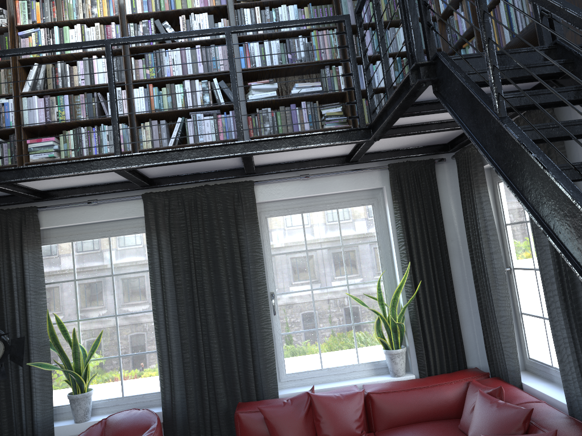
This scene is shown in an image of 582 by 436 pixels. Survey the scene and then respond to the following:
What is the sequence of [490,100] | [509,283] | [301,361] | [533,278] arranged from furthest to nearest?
[301,361] → [509,283] → [533,278] → [490,100]

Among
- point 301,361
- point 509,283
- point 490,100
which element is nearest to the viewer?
point 490,100

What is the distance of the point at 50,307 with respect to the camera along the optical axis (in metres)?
4.29

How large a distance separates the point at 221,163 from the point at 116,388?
82.7 inches

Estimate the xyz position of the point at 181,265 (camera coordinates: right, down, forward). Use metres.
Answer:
(-0.90, 0.56, 4.14)

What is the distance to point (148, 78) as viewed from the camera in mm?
4143

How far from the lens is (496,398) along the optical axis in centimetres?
314

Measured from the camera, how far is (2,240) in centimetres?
409

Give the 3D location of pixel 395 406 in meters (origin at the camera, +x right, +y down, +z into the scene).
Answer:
(0.78, 1.56, 3.76)

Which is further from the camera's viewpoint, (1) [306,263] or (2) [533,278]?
(1) [306,263]

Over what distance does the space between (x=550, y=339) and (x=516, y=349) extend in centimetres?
24

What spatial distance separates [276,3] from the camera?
170 inches

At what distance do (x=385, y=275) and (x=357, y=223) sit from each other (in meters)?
0.51

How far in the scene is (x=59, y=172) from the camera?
3372 millimetres

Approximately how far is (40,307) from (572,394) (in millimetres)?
3831

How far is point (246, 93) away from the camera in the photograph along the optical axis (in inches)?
174

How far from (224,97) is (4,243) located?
2173 millimetres

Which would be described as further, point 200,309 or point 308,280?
point 308,280

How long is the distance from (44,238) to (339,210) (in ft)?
8.45

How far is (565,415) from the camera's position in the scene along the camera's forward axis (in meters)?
2.92

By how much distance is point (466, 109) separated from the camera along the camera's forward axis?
2071 millimetres

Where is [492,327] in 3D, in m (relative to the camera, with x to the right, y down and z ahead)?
(1.54, 0.99, 3.84)

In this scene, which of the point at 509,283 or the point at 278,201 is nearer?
the point at 509,283
